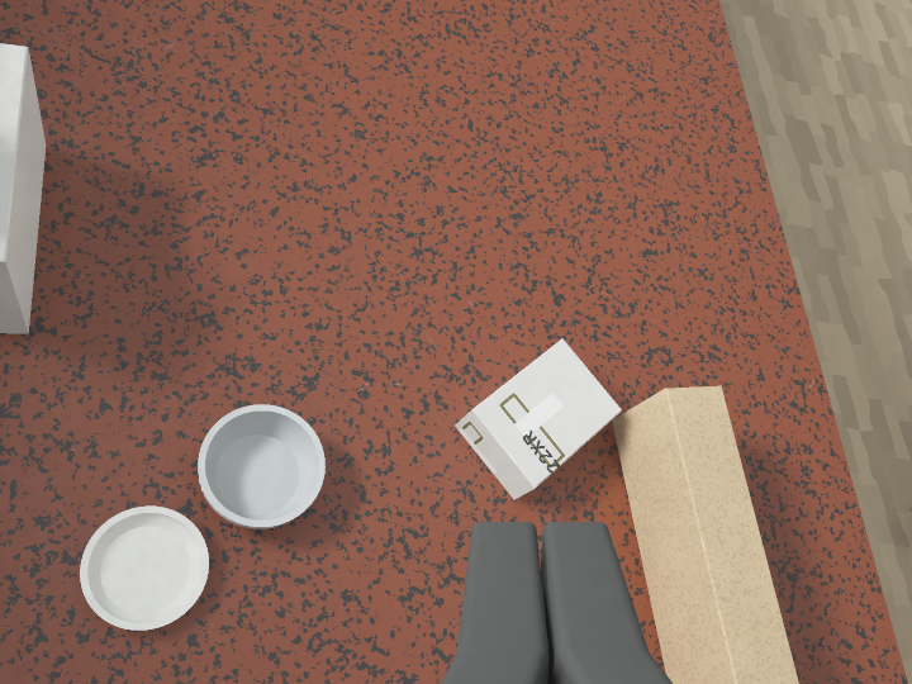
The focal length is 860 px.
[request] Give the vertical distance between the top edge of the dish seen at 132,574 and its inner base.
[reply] 0.7 centimetres
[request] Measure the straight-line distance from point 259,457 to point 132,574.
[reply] 7.6 centimetres
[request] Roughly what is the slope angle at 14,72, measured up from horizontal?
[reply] 0 degrees
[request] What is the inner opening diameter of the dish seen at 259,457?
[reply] 5.1 centimetres
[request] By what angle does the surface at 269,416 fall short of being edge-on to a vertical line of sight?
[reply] 11 degrees
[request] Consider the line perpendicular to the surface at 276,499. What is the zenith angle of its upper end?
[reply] 1 degree
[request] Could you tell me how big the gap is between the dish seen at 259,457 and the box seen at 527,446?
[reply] 7.7 centimetres
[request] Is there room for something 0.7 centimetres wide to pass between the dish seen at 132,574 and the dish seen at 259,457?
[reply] Yes
